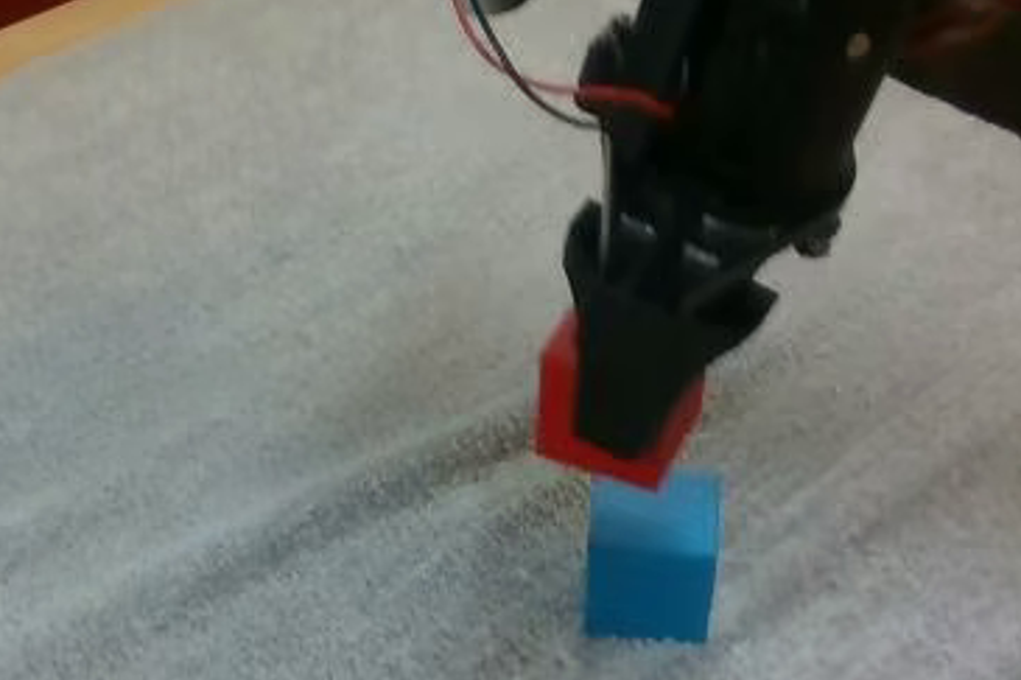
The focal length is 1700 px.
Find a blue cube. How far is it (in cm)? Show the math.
Location: (653, 541)
Opposite edges: (587, 550), (716, 558)
Size in the image = √((716 - 587)² + (558 - 550)²) = 129 px
Actual size ≈ 3.8 cm
Distance = focal length × actual size / size in the image = 1700 × 3.8 / 129 = 50.1 cm
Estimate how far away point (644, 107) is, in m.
0.380
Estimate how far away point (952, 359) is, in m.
0.616
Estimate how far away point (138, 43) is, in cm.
79.9
